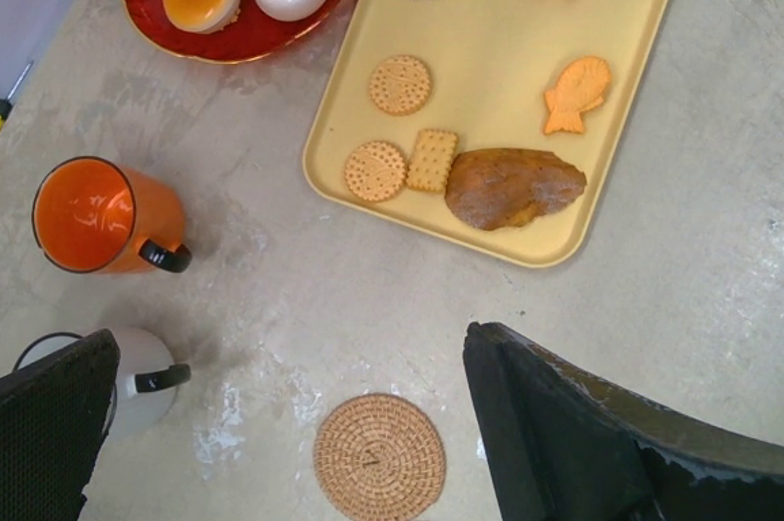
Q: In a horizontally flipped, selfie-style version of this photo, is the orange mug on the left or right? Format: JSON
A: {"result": "right"}
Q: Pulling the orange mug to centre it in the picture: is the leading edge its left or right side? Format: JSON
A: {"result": "right"}
